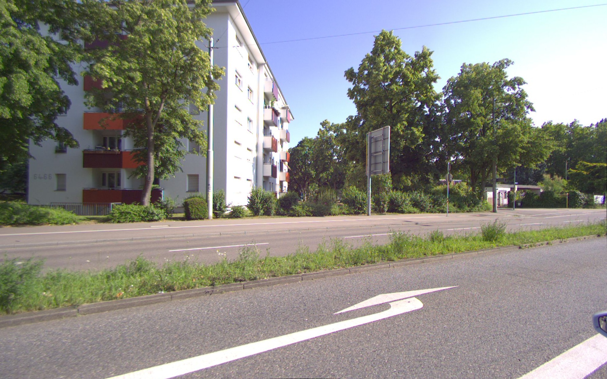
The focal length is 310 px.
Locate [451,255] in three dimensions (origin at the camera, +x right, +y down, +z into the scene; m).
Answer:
(3.36, 1.42, 7.16)

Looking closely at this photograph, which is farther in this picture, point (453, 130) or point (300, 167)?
point (300, 167)

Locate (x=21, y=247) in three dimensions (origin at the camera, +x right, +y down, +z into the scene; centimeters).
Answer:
(-779, 147, 851)

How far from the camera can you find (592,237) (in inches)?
421

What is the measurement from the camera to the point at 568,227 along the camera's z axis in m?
12.3

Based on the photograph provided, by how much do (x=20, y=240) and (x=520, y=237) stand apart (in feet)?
48.6

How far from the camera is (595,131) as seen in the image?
75.0 m

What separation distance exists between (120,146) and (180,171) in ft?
14.9

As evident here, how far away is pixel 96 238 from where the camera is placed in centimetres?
1008

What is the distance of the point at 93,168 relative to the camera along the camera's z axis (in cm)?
2296

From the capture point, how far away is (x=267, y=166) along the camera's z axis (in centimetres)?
3066

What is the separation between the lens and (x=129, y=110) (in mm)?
16932

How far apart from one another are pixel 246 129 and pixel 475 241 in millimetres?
22379

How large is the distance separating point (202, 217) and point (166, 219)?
1.92 meters

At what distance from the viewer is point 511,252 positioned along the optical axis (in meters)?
7.84

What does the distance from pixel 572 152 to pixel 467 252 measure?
306ft

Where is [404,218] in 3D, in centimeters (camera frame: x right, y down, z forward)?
(584, 153, 1834)

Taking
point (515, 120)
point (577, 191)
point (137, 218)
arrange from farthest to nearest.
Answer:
point (577, 191) → point (515, 120) → point (137, 218)

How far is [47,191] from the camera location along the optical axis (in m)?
22.8

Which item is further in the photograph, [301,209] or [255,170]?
[255,170]

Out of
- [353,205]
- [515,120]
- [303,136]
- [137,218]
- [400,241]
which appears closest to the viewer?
[400,241]

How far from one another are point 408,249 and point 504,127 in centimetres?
2648

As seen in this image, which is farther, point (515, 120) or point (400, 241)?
point (515, 120)
